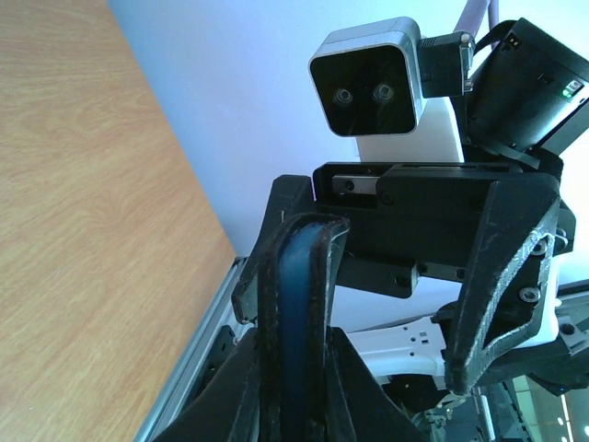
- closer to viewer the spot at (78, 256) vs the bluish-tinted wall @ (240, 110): spot at (78, 256)
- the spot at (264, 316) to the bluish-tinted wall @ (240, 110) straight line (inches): 25.2
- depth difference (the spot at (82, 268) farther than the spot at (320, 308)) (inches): 12.8
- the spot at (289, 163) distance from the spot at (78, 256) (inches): 16.2
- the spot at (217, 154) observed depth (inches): 27.9
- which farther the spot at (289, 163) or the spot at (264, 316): spot at (289, 163)
